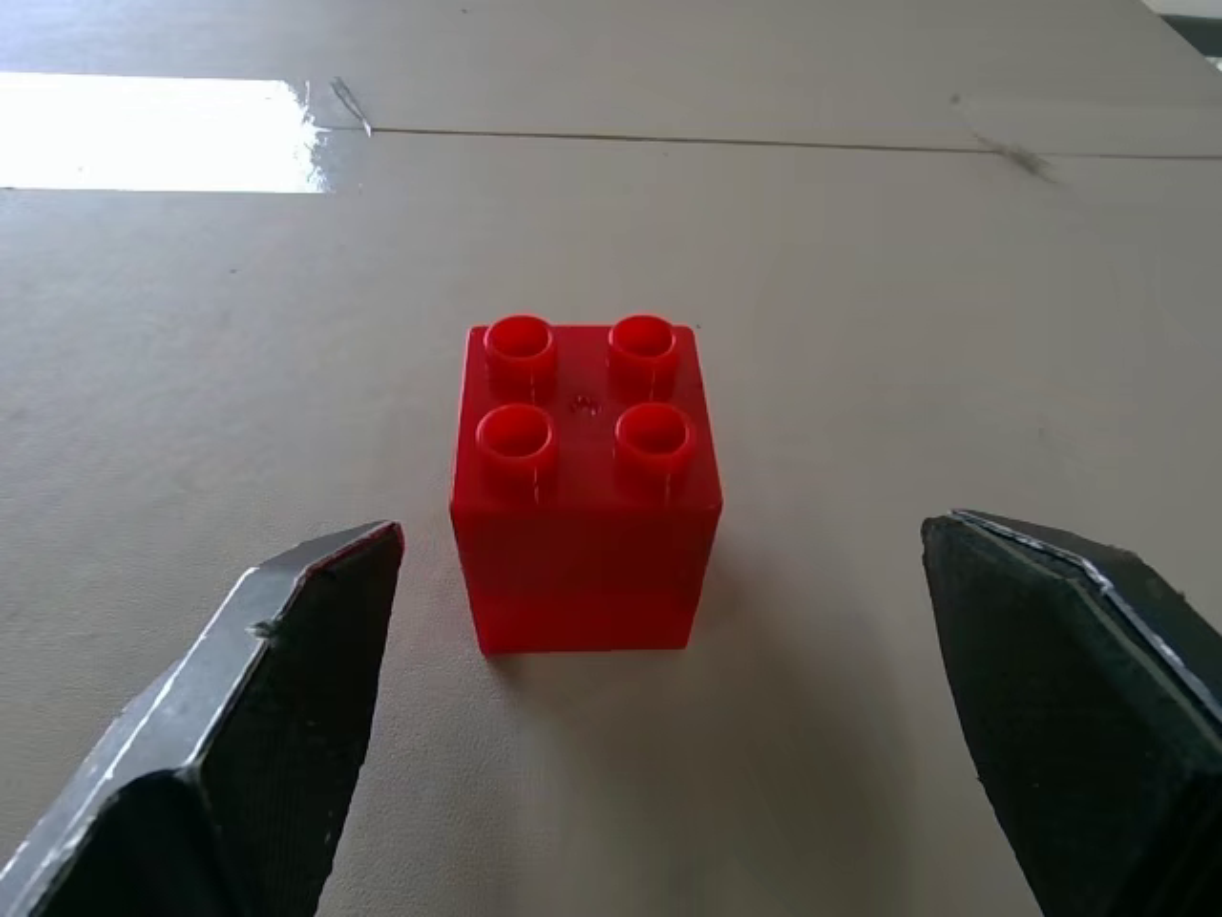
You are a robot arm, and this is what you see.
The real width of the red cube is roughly 3.5cm.
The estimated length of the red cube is 5.0cm.
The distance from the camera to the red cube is 10.0cm.
